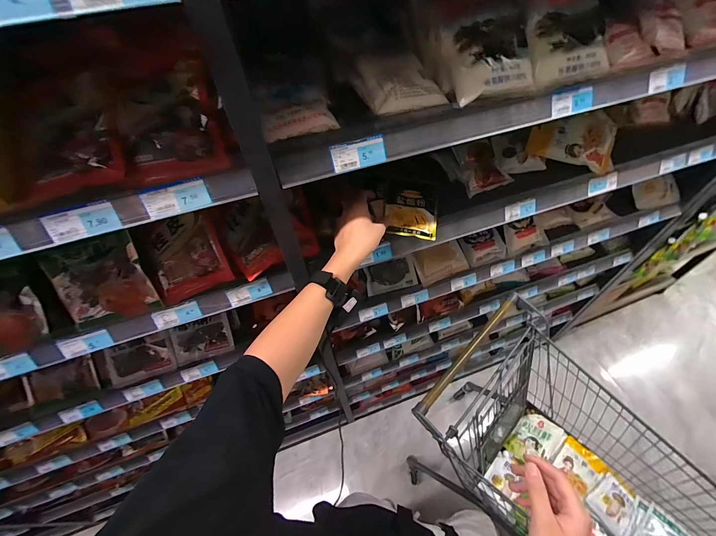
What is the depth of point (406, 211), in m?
0.61
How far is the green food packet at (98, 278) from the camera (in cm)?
50.3
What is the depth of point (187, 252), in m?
0.53
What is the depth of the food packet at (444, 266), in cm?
81.3
